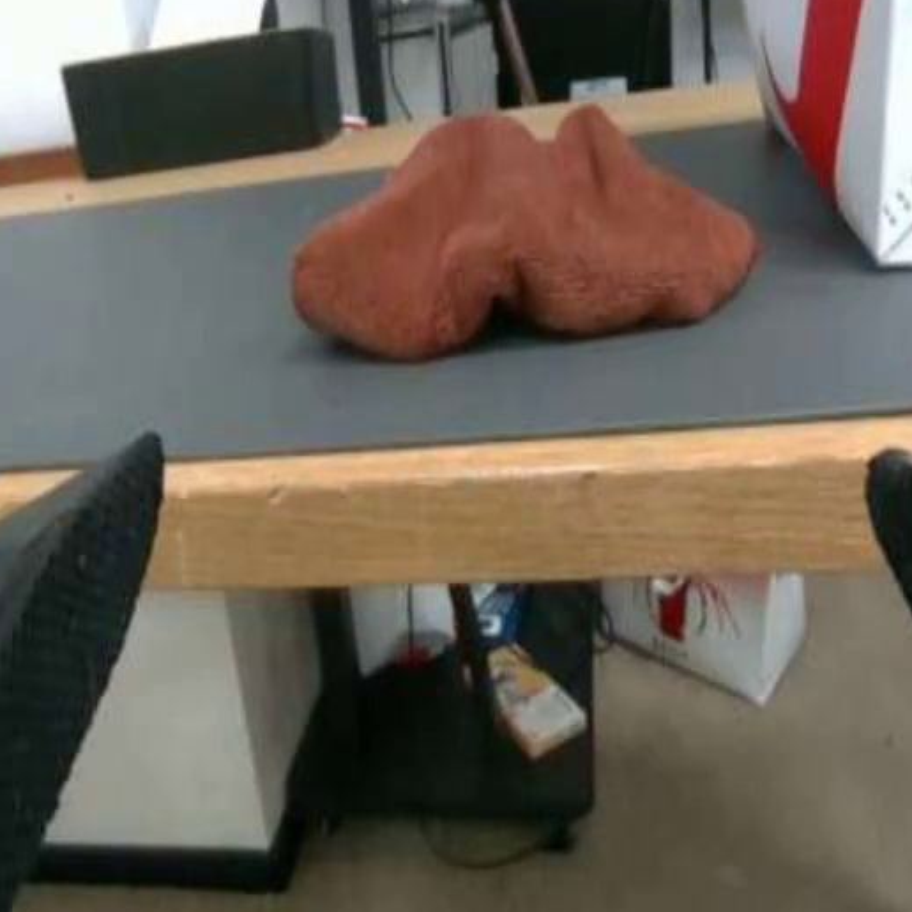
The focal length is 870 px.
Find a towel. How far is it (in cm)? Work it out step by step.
Pixel: (525, 235)
Endpoints: (296, 259), (718, 200)
Apparent size = √((718 - 296)² + (259 - 200)²) = 426 px
Actual size ≈ 13.3 cm
Distance from the camera = focal length × actual size / apparent size = 870 × 13.3 / 426 = 27.2 cm
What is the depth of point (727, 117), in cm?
58.7
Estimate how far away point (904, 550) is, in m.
0.114
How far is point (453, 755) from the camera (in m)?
1.197
